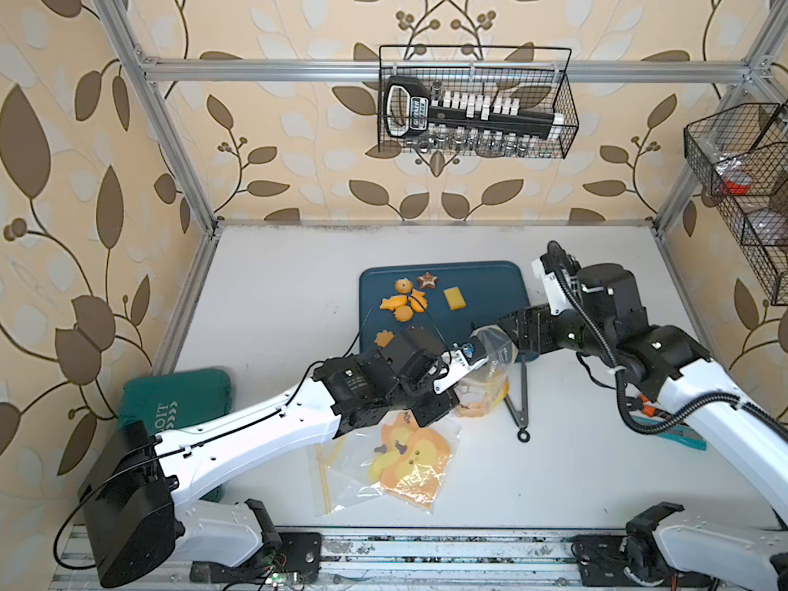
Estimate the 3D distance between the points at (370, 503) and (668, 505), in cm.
46.0
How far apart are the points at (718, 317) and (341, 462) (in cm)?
86.6
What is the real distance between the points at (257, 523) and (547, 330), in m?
0.486
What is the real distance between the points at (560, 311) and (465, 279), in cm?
42.6
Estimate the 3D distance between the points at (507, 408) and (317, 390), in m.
0.487
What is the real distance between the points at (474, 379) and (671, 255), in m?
0.778
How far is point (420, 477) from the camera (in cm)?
82.6
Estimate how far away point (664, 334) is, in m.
0.564
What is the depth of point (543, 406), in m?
0.914
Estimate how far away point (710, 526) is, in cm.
58.2
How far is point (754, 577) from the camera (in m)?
0.502
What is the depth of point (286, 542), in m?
0.764
